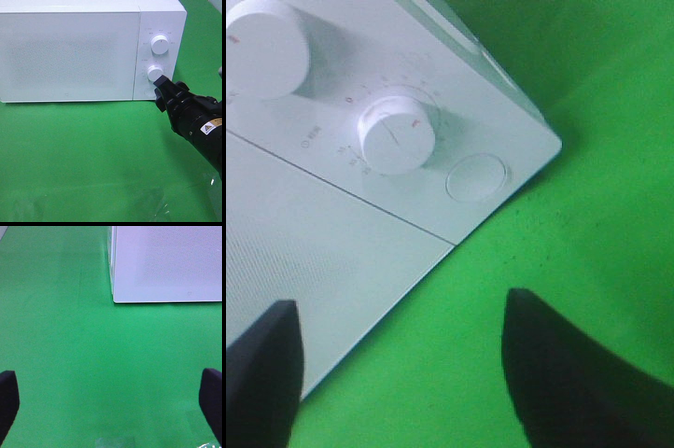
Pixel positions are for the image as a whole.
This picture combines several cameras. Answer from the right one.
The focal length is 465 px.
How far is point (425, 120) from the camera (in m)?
0.220
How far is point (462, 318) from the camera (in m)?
0.281
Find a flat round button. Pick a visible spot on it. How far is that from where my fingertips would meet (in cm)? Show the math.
Where the fingertips would meet: at (391, 329), depth ≈ 12.0 cm
Flat round button: at (474, 176), depth ≈ 26.1 cm
Forward = object depth - fingertip depth = 26.1 - 12.0 = 14.1 cm
Right of the fingertips ≈ 4.7 cm
Down from the fingertips ≈ -4.9 cm
Distance = √(forward² + right² + down²) = √(14.1² + 4.7² + (-4.9)²) = 15.6 cm
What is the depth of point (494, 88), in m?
0.231
